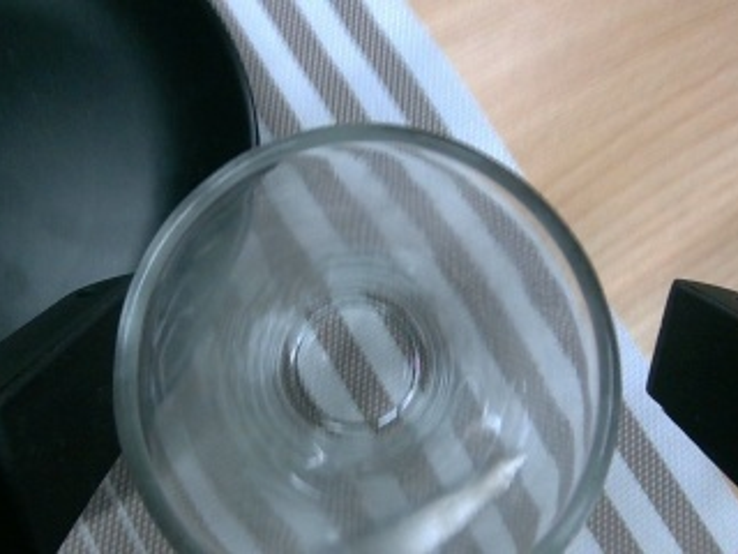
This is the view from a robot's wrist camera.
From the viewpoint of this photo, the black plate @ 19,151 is 170 mm away.
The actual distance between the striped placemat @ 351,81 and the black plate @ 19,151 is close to 120 mm.
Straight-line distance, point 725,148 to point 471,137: 96 mm.
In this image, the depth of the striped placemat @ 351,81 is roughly 184 mm.
